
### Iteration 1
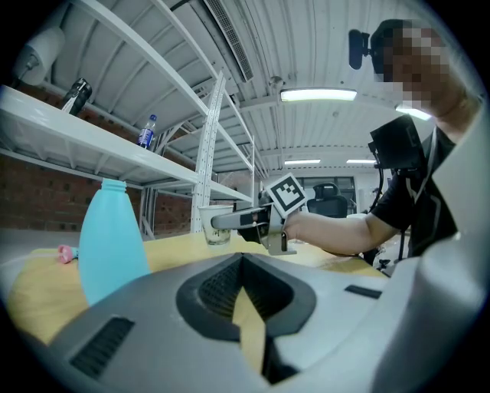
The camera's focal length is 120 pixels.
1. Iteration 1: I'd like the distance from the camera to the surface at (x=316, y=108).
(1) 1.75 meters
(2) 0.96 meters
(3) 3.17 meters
1

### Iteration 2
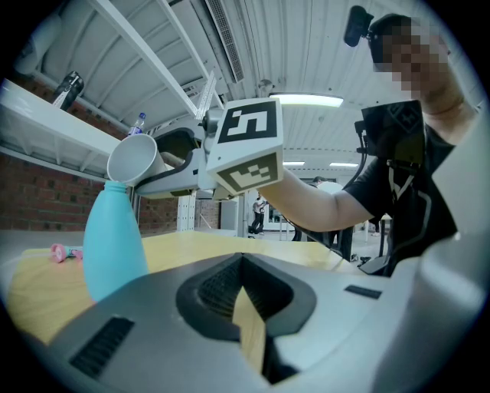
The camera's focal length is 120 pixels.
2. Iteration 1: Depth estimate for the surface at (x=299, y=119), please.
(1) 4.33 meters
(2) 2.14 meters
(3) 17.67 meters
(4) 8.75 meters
2

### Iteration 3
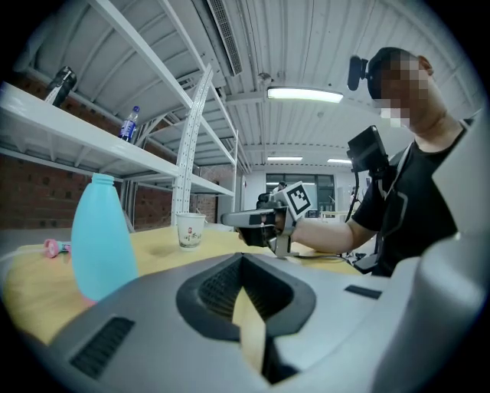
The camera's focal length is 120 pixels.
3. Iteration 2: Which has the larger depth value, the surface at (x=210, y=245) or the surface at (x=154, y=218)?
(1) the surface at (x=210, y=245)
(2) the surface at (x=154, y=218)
2
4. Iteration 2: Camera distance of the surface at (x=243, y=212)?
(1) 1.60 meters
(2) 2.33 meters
2
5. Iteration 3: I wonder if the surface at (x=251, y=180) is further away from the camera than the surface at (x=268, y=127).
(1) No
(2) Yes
2
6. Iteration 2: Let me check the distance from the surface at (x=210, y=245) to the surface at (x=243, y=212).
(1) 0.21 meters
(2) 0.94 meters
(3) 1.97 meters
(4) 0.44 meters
3
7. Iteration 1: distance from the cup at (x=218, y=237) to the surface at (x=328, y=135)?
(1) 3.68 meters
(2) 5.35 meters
1
